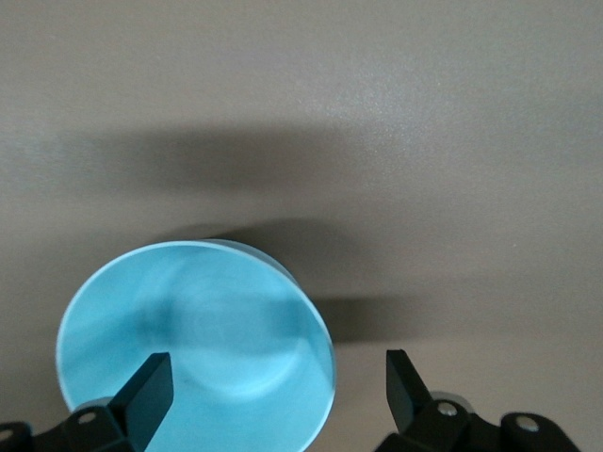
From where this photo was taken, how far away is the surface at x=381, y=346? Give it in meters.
approx. 0.201 meters
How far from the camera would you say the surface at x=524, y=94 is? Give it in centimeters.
approx. 17.0 centimeters
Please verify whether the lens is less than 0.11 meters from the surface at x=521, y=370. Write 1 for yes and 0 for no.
0
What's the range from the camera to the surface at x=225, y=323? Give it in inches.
approx. 7.8 inches
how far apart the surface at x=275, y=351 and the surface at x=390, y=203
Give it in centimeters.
approx. 10.1 centimeters
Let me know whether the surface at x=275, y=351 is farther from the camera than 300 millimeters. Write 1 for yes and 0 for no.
0
